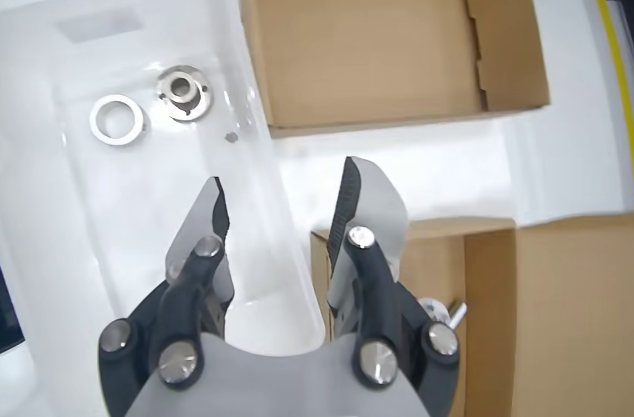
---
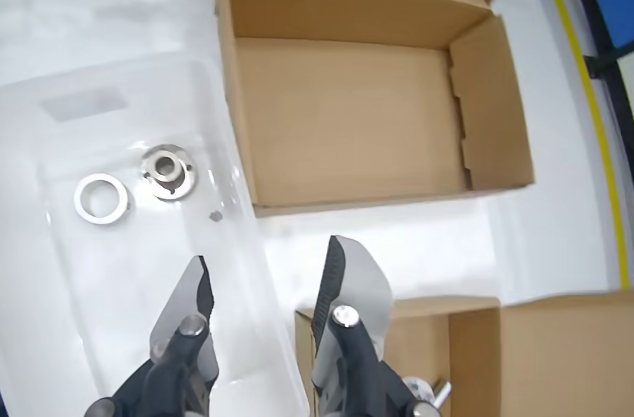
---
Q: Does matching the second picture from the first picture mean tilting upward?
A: yes
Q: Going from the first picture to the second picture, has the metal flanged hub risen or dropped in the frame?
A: dropped
